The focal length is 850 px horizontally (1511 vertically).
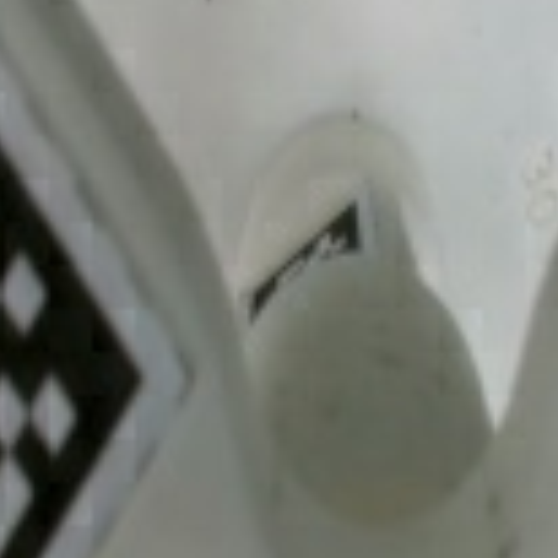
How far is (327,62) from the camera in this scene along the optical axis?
174mm

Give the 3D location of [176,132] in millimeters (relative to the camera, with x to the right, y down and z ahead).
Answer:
(-21, -17, 177)

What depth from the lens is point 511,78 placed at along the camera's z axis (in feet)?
0.568

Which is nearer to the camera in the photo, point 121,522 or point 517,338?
point 121,522

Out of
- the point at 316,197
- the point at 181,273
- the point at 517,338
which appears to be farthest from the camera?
the point at 517,338

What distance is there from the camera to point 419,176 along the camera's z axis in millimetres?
175

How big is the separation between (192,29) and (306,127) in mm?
25

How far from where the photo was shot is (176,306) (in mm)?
64

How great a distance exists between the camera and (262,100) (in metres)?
0.175

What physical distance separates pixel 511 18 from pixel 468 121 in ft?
0.046

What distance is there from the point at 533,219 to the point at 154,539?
12.9cm

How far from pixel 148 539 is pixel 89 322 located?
1.1cm

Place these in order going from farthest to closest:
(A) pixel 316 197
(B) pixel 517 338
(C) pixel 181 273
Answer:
(B) pixel 517 338, (A) pixel 316 197, (C) pixel 181 273

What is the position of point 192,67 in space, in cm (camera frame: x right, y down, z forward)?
(-1.7, -2.4, 17.5)

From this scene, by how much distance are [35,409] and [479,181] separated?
128 millimetres

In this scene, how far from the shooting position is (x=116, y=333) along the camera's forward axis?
6.3 centimetres

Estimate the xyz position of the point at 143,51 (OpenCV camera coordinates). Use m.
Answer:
(-0.027, -0.025, 0.174)

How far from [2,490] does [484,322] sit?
13.3 centimetres

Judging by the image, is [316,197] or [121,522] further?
[316,197]

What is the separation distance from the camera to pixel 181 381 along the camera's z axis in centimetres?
6.4

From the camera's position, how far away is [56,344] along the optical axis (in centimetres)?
6.4

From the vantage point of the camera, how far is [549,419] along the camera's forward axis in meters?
0.063
